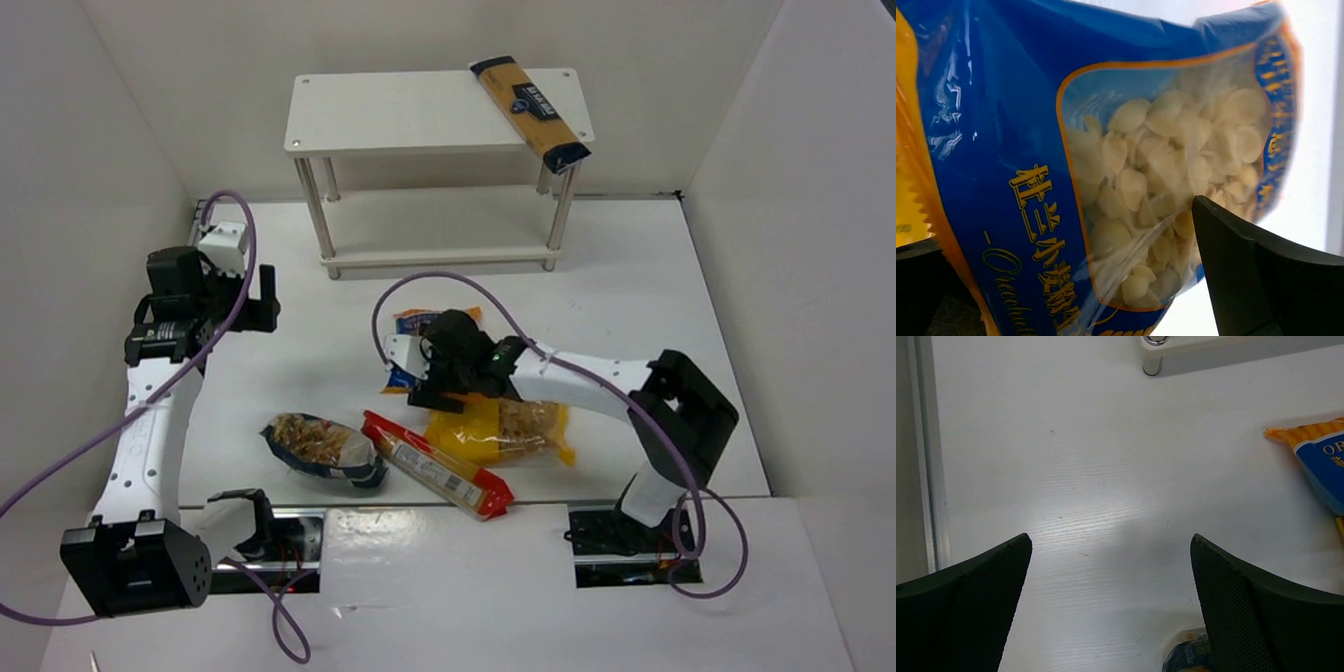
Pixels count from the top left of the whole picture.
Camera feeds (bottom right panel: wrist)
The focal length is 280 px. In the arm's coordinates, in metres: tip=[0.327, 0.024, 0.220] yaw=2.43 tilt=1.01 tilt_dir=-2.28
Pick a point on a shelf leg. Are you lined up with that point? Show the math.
Shelf leg: pixel (1153, 364)
Going straight down, the gripper lands at: (1119, 539)
Error right in the picture ≈ 0.044 m
Error up in the picture ≈ 0.223 m
Picture right, in the arm's axes = (cos(yaw), sin(yaw)) = (cos(2.43), sin(2.43)) = (-0.757, 0.653)
Picture up, in the arm's axes = (-sin(yaw), cos(yaw)) = (-0.653, -0.757)
Move = error right · picture right + error up · picture up = 0.044 · (-0.757, 0.653) + 0.223 · (-0.653, -0.757) = (-0.179, -0.140) m
Target = tip + move = (0.327, 0.024) + (-0.179, -0.140) = (0.148, -0.116) m
Distance to move = √((-0.179)² + (-0.140)²) = 0.227 m
Lined up (within 0.02 m)? 0.227 ≥ 0.02, so no
